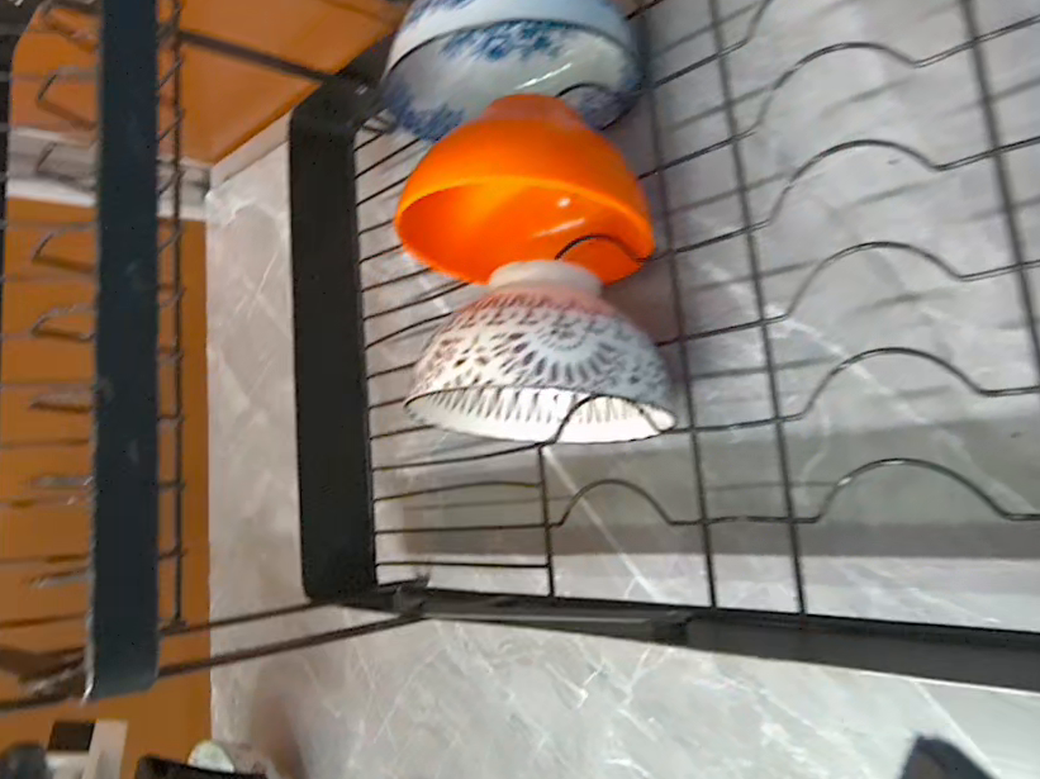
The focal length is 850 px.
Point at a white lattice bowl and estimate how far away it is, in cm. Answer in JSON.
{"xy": [542, 367], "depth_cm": 30.8}
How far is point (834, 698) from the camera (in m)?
0.324
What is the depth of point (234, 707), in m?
0.696
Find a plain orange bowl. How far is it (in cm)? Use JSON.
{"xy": [483, 177], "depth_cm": 32.5}
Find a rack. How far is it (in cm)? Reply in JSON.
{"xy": [922, 494], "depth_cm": 30.4}
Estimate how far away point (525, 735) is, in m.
0.445
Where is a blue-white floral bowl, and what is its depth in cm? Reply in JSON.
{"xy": [517, 29], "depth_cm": 34.0}
